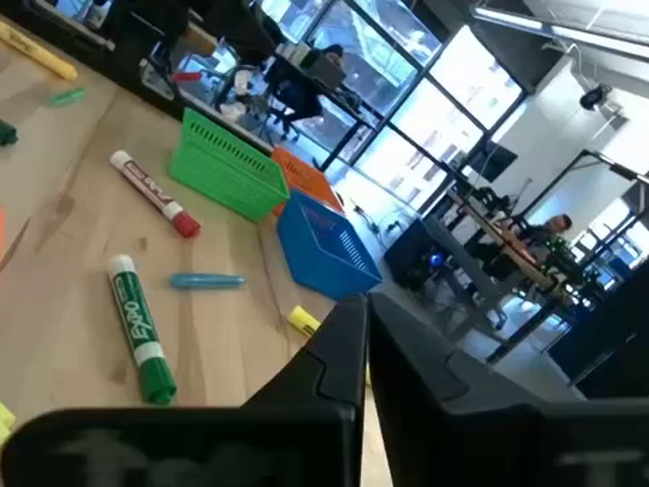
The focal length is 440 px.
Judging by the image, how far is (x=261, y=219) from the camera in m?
0.600

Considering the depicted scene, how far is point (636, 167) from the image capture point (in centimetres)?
372.9

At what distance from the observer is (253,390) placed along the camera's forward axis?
33.4 centimetres

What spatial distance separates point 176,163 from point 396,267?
3271 millimetres

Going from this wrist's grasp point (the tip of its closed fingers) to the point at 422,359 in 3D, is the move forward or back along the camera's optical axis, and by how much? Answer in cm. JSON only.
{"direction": "back", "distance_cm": 3.8}

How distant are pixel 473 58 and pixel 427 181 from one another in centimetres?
132.1

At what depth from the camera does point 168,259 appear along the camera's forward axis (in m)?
0.393

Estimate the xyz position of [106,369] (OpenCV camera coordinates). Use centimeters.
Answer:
(-13.1, 7.6, 26.5)

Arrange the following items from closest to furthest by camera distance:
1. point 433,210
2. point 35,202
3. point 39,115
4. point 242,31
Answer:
point 35,202 < point 39,115 < point 242,31 < point 433,210

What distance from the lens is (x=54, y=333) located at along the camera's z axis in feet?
0.859

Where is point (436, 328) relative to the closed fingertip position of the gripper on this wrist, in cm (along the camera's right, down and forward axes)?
(82.7, 61.8, 320.2)

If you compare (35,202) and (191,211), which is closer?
(35,202)

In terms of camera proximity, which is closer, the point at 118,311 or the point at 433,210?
the point at 118,311

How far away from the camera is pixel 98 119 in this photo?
0.514 meters

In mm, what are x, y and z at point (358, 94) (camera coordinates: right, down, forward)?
(344, -1494, 4387)

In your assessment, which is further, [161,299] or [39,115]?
[39,115]

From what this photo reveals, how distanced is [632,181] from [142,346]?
4.390 metres

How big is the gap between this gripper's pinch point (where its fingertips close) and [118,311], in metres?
0.253

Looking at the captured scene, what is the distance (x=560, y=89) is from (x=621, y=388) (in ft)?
9.571

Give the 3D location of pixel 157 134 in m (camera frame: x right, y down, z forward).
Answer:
(-0.224, -0.146, 0.593)

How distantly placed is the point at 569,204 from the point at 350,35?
101.49 inches

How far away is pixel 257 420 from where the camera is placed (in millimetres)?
35

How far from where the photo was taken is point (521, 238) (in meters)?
3.535

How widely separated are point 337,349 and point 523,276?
3449 mm

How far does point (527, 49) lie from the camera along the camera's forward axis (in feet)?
14.257

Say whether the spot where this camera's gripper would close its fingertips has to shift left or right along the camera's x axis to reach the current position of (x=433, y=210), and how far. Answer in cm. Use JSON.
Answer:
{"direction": "right", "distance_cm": 104.5}

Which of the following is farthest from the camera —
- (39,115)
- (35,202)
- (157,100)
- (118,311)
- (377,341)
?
(157,100)
